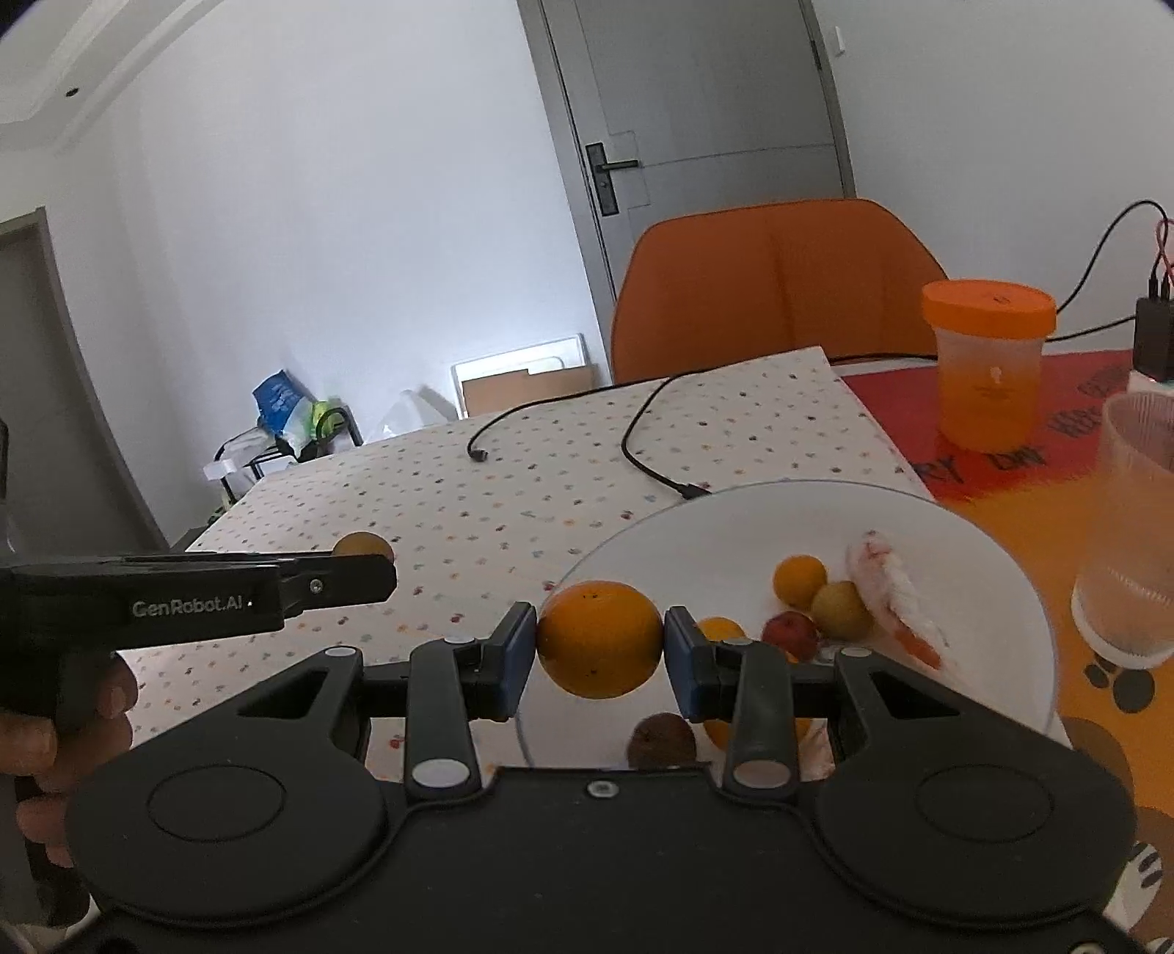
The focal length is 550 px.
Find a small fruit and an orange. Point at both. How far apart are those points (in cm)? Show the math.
Small fruit: at (800, 577), depth ≈ 22.3 cm
Orange: at (601, 634), depth ≈ 12.2 cm
Difference across the image ≈ 8.5 cm
Depth difference = 22.3 - 12.2 = 10.1 cm
Distance = √(difference across the image² + depth difference²) = √(8.5² + 10.1²) = 13.2 cm
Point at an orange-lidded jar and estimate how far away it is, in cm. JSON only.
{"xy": [992, 329], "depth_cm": 26.2}
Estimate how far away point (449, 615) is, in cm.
29.3
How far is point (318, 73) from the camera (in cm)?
127.5
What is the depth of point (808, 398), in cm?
43.2
